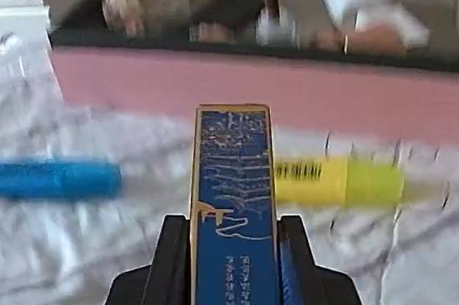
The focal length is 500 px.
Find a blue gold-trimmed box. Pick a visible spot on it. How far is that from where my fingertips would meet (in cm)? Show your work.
Where the fingertips would meet: pixel (232, 244), depth: about 12.9 cm
Blue gold-trimmed box: pixel (235, 249), depth: about 10.3 cm
Ahead = object depth - fingertip depth = 10.3 - 12.9 = -2.6 cm
Right of the fingertips: about 0.1 cm
Down from the fingertips: about -0.6 cm
Total distance = sqrt(ahead^2 + right^2 + down^2) = sqrt((-2.6)^2 + 0.1^2 + (-0.6)^2) = 2.7 cm
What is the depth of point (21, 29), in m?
1.18
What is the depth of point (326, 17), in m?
0.40
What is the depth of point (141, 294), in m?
0.09
